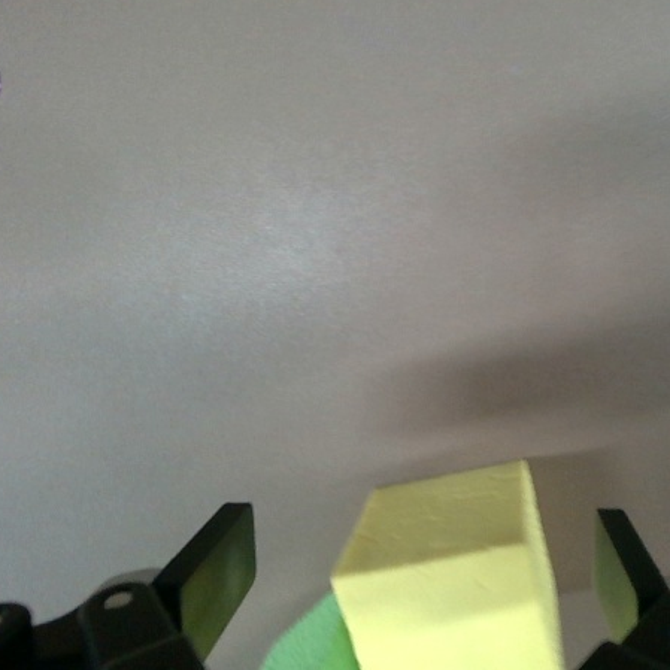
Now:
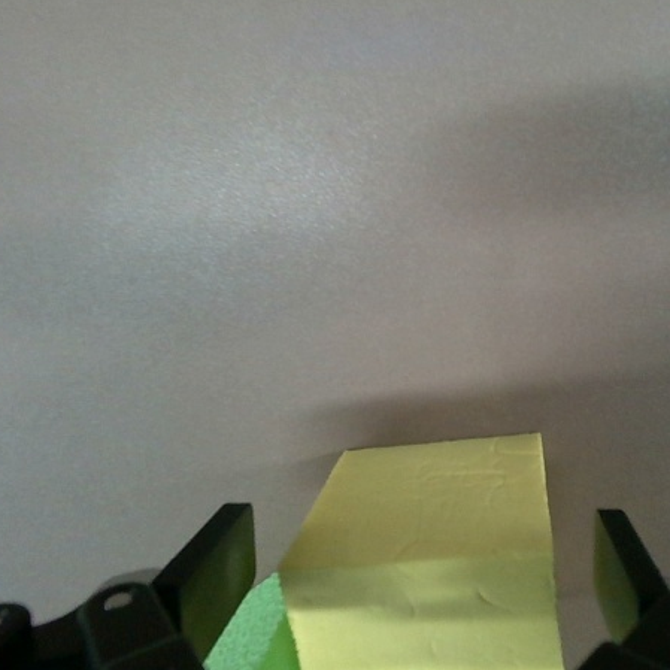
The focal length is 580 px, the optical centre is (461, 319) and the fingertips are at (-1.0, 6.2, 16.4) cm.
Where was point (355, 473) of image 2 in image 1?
[384, 505]
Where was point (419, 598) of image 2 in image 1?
[437, 591]
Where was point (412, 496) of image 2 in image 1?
[427, 515]
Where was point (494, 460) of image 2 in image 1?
[488, 484]
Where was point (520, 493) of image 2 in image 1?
[508, 506]
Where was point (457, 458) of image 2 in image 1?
[460, 486]
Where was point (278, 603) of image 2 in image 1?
[334, 605]
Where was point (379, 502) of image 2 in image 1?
[403, 523]
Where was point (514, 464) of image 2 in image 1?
[503, 486]
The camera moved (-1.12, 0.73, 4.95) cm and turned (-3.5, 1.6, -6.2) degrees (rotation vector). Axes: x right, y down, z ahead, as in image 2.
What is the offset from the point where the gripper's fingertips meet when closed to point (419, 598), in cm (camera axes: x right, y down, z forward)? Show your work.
In image 1: (437, 591)
Lens distortion: small
Corrected for the turn = (437, 591) rotated by (3.5, -1.6, 6.2) degrees = (395, 545)
Shift in y = 545 − 598 = -53 px
Pixels from centre = 545 − 319 = 226 px
Depth = (focal length × move down − pixels from centre × move ahead) / shift = (580 × 0.73 − 226 × 4.95) / (-53) = (423.4 − 1118.7) / (-53) = -695.3 / (-53) = 13.1 cm
Right of the camera = (x − centre x) × depth / focal length = (419 − 461) × 13.1 / 580 = -0.9 cm
Down from the camera = (y − centre y) × depth / focal length = (598 − 319) × 13.1 / 580 = 6.3 cm
Offset = (right, down, depth) − fingertips = (-0.9, 6.3, 13.1) − (-1.0, 6.2, 16.4) = (0.1, 0.1, -3.3) cm
Between the fingers? maybe
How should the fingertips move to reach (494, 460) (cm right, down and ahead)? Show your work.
In image 1: (488, 484)
Lens distortion: small
Corrected for the turn = (488, 484) rotated by (3.5, -1.6, 6.2) degrees = (456, 447)
Shift in x = 456 − 494 = -38 px
Pixels from centre = 456 − 461 = -5 px
Depth = (focal length × move right − pixels from centre × move ahead) / shift = (580 × (-1.12) − (-5) × 4.95) / (-38) = (-649.6 − (-24.75)) / (-38) = -624.85 / (-38) = 16.4 cm
Right of the camera = (x − centre x) × depth / focal length = (494 − 461) × 16.4 / 580 = 0.9 cm
Down from the camera = (y − centre y) × depth / focal length = (460 − 319) × 16.4 / 580 = 4.0 cm
Offset = (right, down, depth) − fingertips = (0.9, 4.0, 16.4) − (-1.0, 6.2, 16.4) = (1.9, -2.2, 0.0) cm
Between the fingers? no
